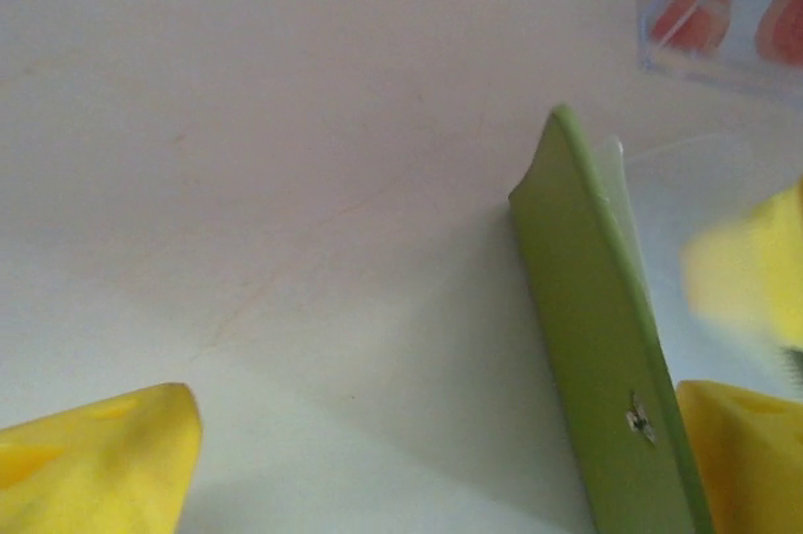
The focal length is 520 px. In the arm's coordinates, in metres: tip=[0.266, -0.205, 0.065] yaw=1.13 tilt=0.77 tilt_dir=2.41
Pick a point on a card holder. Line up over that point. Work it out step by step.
Card holder: at (595, 349)
Going straight down, the gripper lands at: (382, 396)
Offset right in the picture ≈ 0.036 m
Offset up in the picture ≈ 0.010 m
Picture right, in the arm's axes = (cos(yaw), sin(yaw)) = (cos(1.13), sin(1.13)) = (0.427, 0.904)
Picture up, in the arm's axes = (-sin(yaw), cos(yaw)) = (-0.904, 0.427)
Move = offset right × picture right + offset up × picture up = 0.036 × (0.427, 0.904) + 0.010 × (-0.904, 0.427) = (0.006, 0.037) m
New position = tip + move = (0.266, -0.205) + (0.006, 0.037) = (0.272, -0.168) m
Length of the move = √(0.006² + 0.037²) = 0.037 m
Already lined up (within 0.02 m)? 0.037 ≥ 0.02, so no
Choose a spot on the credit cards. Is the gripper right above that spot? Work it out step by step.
Credit cards: at (794, 19)
Going straight down, the gripper lands at: (382, 396)
Offset right in the picture ≈ 0.140 m
Offset up in the picture ≈ 0.122 m
Picture right, in the arm's axes = (cos(yaw), sin(yaw)) = (cos(1.13), sin(1.13)) = (0.427, 0.904)
Picture up, in the arm's axes = (-sin(yaw), cos(yaw)) = (-0.904, 0.427)
Move = offset right × picture right + offset up × picture up = 0.140 × (0.427, 0.904) + 0.122 × (-0.904, 0.427) = (-0.051, 0.179) m
New position = tip + move = (0.266, -0.205) + (-0.051, 0.179) = (0.215, -0.026) m
Length of the move = √((-0.051)² + 0.179²) = 0.186 m
Lined up (within 0.02 m)? 0.186 ≥ 0.02, so no
